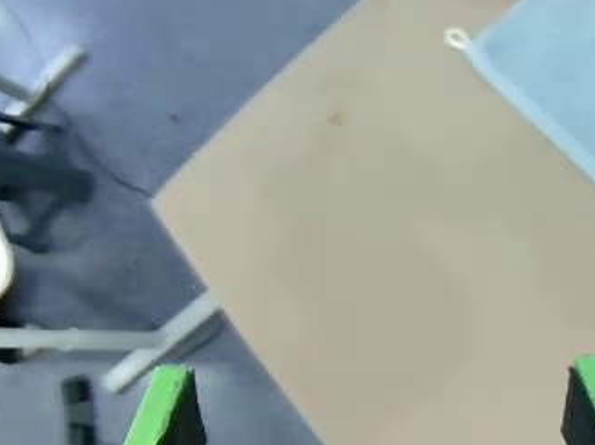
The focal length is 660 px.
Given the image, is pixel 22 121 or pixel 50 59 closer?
pixel 22 121

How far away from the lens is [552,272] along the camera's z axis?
66.9 cm

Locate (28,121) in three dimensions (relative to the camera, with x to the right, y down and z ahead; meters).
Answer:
(-0.870, -0.314, 1.996)

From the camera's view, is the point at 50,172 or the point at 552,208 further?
the point at 50,172

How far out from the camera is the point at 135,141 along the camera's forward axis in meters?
2.013

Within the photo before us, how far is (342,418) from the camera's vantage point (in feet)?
2.403

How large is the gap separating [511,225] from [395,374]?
21.0cm

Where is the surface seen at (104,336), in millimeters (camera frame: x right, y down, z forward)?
(-477, 280, 1575)

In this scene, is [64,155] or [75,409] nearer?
[75,409]

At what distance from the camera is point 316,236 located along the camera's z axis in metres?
0.777

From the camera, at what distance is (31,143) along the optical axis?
213.7 centimetres

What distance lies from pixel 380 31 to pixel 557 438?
520 millimetres

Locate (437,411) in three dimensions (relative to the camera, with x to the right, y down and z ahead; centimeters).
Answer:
(14.9, 20.8, 69.3)

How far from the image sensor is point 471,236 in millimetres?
709

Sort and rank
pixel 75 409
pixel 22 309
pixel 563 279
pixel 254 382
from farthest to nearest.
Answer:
1. pixel 22 309
2. pixel 75 409
3. pixel 254 382
4. pixel 563 279

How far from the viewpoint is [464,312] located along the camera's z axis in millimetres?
699

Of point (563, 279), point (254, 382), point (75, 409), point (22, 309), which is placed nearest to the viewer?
point (563, 279)

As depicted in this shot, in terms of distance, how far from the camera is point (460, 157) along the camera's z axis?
28.62 inches

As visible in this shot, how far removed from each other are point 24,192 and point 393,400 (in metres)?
1.765

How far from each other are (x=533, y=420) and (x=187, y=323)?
125.2cm

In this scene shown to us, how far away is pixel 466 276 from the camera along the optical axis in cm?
70.4

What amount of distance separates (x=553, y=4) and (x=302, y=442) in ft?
4.313

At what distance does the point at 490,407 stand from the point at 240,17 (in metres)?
1.562
